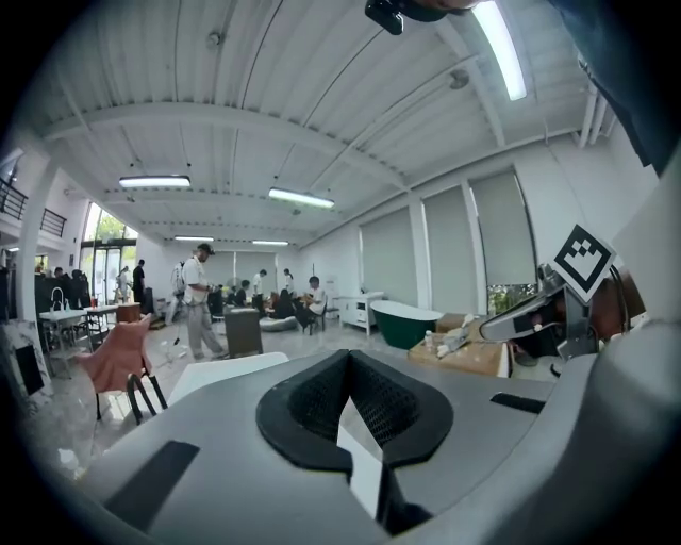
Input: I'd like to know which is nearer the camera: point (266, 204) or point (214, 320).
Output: When point (266, 204) and point (214, 320) are compared by distance to the camera, the closer is point (266, 204).
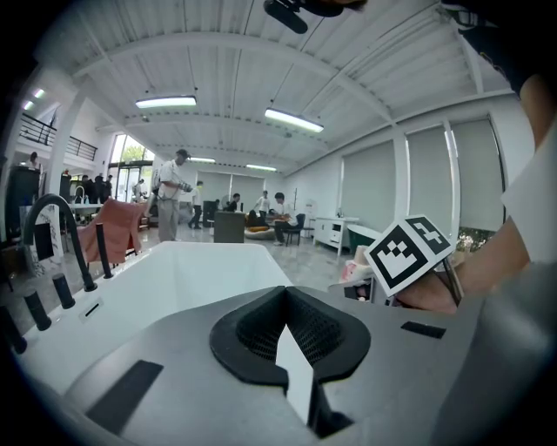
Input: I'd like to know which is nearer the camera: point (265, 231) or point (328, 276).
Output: When point (265, 231) and point (328, 276) are compared by distance to the camera, the closer is point (328, 276).
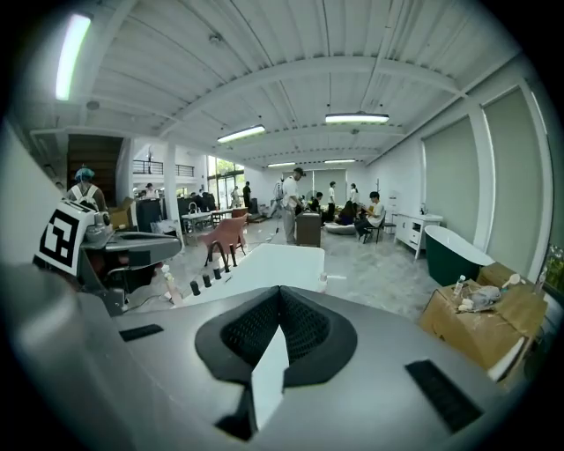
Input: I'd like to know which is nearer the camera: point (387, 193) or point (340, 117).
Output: When point (387, 193) and point (340, 117) are compared by distance to the camera, the closer is point (340, 117).
